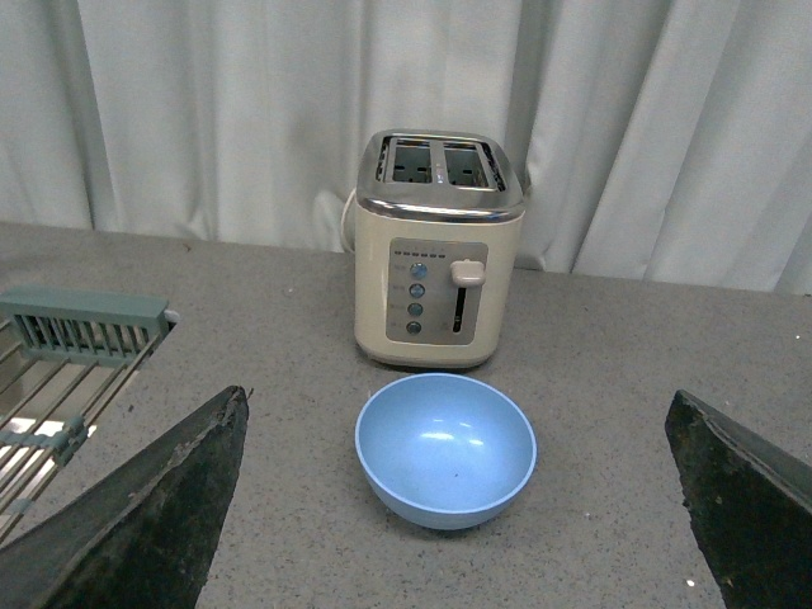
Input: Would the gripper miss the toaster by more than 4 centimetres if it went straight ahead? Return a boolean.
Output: True
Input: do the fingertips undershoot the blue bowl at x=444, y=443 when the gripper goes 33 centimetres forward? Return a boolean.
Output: False
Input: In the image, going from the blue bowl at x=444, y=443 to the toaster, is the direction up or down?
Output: Up.
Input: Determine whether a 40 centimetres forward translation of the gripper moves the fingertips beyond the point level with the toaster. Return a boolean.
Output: True
